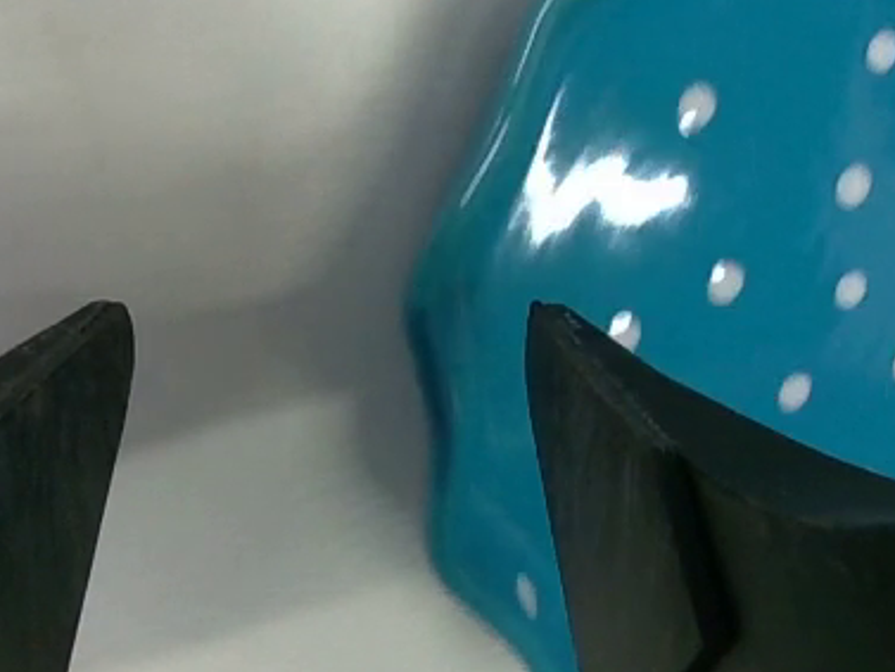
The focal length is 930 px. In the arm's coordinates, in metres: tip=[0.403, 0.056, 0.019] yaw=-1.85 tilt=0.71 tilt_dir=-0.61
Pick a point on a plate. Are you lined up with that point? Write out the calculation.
Plate: pixel (832, 188)
Spot straight below the gripper: (303, 294)
Offset right in the image ≈ 0.103 m
Offset up in the image ≈ 0.015 m
Image right, in the arm's axes = (cos(yaw), sin(yaw)) = (cos(-1.85), sin(-1.85)) = (-0.276, -0.961)
Image up, in the arm's axes = (-sin(yaw), cos(yaw)) = (0.961, -0.276)
Move = offset right × image right + offset up × image up = 0.103 × (-0.276, -0.961) + 0.015 × (0.961, -0.276) = (-0.014, -0.103) m
Goal = tip + move = (0.403, 0.056) + (-0.014, -0.103) = (0.389, -0.047) m
Distance to move = √((-0.014)² + (-0.103)²) = 0.104 m
Lined up (within 0.02 m)? 0.104 ≥ 0.02, so no
